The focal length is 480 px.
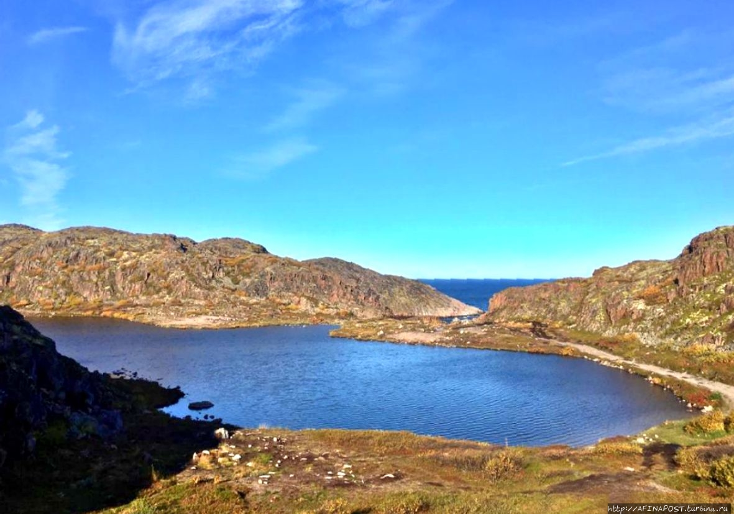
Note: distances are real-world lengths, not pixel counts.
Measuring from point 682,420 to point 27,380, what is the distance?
61.4 metres

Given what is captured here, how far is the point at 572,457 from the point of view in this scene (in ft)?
121

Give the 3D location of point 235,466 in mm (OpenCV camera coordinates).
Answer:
(-9650, 15413, 35125)

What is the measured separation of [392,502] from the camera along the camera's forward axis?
26000mm

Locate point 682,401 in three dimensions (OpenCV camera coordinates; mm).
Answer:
(42581, 19530, 64375)

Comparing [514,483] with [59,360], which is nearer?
[514,483]

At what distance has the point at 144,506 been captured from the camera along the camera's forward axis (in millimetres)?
25391

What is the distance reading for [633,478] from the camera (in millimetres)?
30266

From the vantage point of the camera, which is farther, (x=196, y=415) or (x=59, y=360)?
(x=196, y=415)

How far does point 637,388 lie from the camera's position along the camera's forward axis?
72.9 metres

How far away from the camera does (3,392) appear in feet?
107

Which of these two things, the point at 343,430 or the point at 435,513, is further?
the point at 343,430

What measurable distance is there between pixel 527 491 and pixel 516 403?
36.6 metres

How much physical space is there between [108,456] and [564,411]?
1989 inches

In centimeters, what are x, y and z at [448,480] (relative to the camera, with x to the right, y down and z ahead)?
(551, 1513, 3228)

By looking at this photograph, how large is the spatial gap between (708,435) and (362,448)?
31.0m

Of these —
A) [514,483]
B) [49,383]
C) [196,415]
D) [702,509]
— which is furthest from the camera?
[196,415]

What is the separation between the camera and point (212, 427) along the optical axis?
4881 centimetres

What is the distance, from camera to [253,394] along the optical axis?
6781 centimetres

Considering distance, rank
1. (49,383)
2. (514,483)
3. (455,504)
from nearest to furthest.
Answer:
(455,504), (514,483), (49,383)

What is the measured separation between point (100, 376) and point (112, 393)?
5.03 m

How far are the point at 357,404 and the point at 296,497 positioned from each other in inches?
1414

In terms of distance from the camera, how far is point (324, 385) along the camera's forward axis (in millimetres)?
75312
